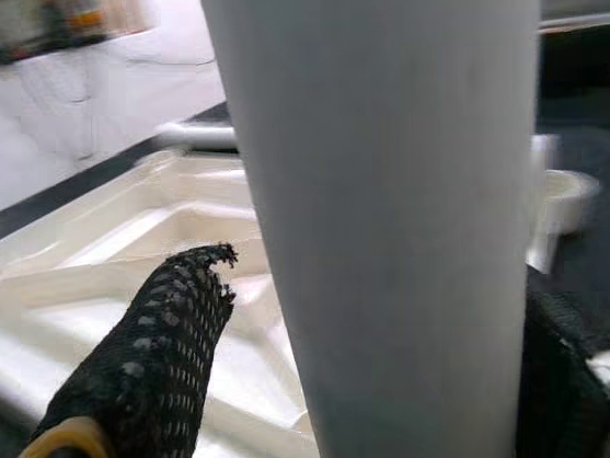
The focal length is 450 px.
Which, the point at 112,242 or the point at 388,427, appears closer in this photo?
the point at 388,427

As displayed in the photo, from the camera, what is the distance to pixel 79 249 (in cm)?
41.2

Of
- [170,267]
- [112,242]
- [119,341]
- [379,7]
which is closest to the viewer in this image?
[379,7]

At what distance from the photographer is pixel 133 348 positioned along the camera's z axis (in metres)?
0.06

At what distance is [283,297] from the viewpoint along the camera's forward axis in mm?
64

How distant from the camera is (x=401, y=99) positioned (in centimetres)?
4.8

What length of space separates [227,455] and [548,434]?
173mm

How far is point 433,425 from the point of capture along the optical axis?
6.2cm

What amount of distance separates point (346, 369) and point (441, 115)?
35 millimetres

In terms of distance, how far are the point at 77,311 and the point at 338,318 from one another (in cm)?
33.1

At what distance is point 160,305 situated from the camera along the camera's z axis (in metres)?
0.07

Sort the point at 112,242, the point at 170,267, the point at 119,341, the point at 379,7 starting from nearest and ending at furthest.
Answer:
the point at 379,7 → the point at 119,341 → the point at 170,267 → the point at 112,242

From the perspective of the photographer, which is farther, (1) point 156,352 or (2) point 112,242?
(2) point 112,242

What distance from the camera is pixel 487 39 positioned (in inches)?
1.89

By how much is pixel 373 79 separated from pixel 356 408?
4.4cm

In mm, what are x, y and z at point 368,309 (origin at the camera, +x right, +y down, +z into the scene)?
(8, 10, 56)

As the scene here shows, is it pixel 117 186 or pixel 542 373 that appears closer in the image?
pixel 542 373

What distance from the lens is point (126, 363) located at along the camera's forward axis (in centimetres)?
6.0

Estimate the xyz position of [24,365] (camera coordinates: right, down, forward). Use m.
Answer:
(-0.186, 0.091, 0.289)

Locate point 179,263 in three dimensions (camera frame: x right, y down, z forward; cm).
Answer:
(-2.5, 0.7, 8.8)

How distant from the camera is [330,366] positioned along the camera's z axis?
0.06 metres

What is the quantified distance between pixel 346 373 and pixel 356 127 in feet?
0.11
